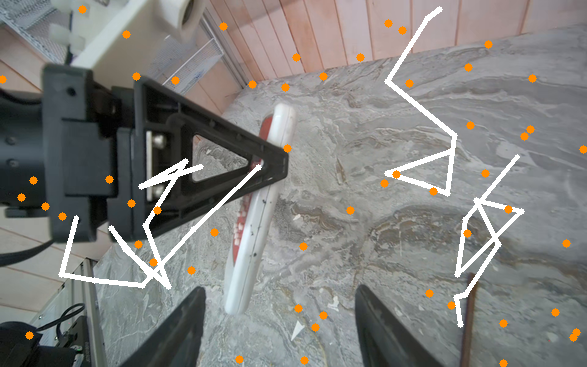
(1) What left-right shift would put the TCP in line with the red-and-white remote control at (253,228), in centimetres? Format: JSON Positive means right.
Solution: {"right_cm": -1.4}
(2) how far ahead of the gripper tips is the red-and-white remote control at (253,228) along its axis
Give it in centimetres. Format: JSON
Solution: {"value_cm": 4.0}
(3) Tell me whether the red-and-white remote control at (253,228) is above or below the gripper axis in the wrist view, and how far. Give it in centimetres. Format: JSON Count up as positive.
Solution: {"up_cm": 0.4}
